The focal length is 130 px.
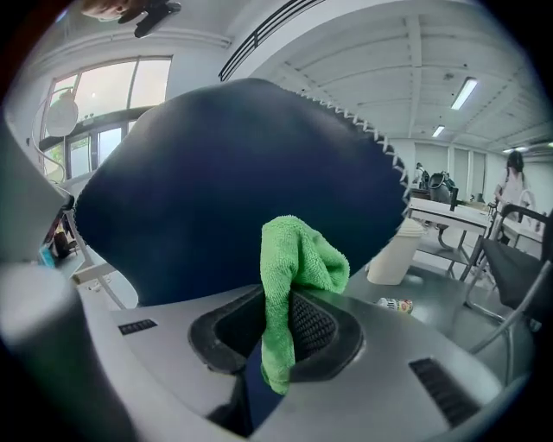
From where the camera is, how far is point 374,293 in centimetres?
60.2

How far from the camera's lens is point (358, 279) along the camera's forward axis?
0.76 metres

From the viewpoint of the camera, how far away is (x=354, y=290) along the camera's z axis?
669 mm
